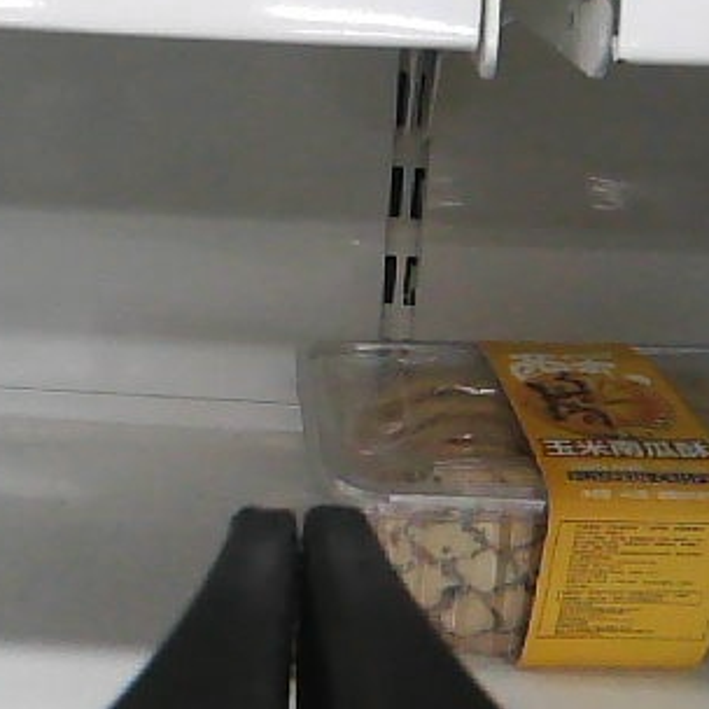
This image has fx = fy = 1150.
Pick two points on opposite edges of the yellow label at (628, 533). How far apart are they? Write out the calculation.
True span: about 14.5 cm
Edge pixels: (605, 347), (645, 666)
Apparent span = sqrt((645 - 605)^2 + (666 - 347)^2) = 321 px
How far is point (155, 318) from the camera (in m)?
0.639
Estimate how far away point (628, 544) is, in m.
0.422
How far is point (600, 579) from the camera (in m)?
0.430
